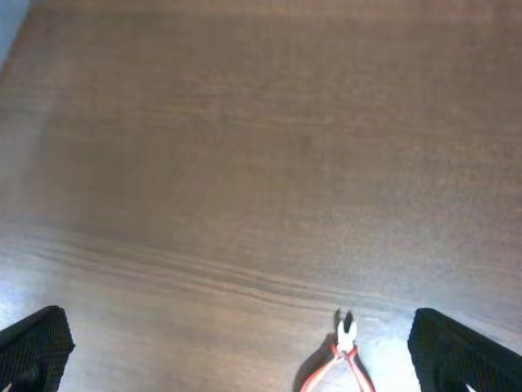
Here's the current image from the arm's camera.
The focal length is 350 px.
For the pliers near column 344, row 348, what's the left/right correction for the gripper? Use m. Estimate: 0.102 m to the right.
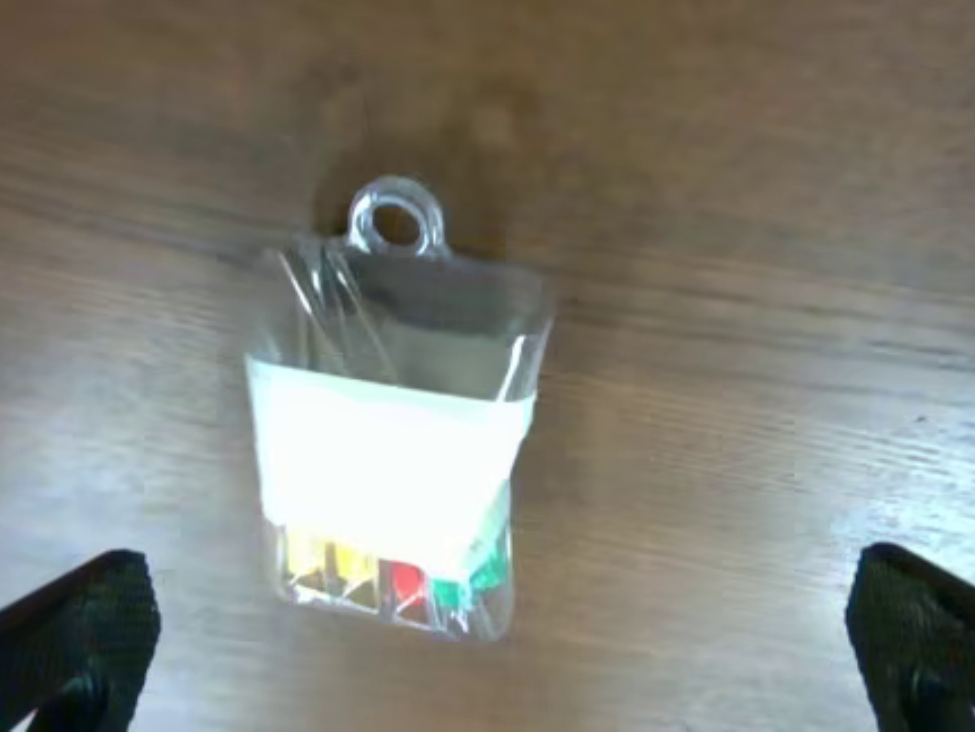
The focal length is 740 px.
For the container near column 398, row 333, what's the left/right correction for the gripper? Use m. Estimate: 0.027 m to the left.
